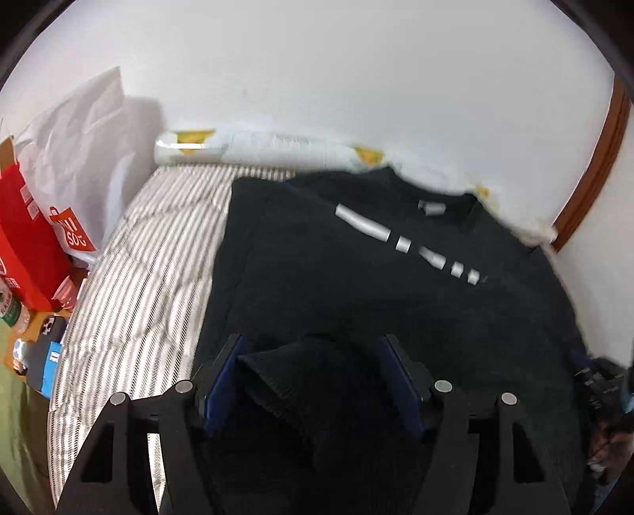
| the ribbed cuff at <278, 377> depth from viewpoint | 4.4 inches |
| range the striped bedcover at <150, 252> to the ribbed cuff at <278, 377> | 6.4 inches |
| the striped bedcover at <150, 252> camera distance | 7.2 inches |
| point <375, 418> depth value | 4.5 inches |
